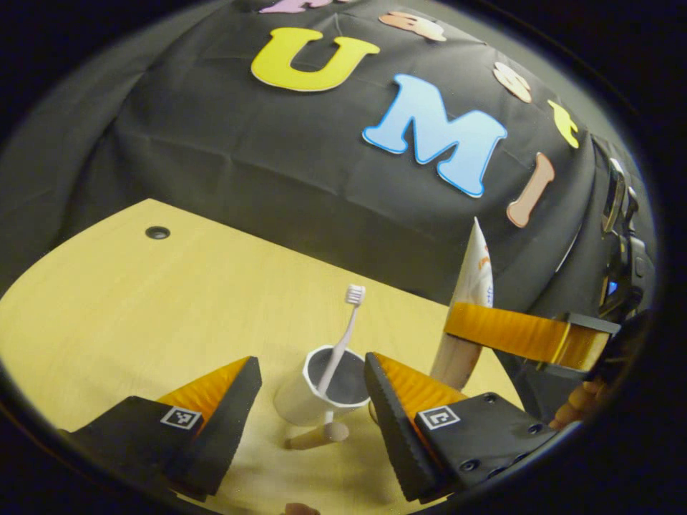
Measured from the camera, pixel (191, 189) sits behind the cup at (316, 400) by 14 inches.
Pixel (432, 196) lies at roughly 24 inches from the camera.
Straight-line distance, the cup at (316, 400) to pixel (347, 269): 21 inches.
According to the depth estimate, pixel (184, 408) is 2 inches from the camera.
